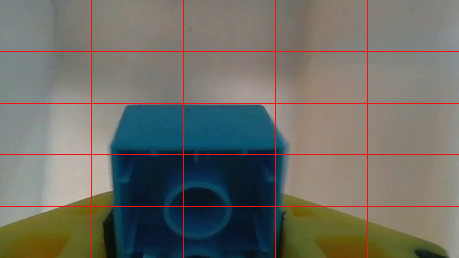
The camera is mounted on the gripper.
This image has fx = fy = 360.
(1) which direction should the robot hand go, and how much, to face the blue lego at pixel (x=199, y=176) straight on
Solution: Right: 1 mm / up: 24 mm
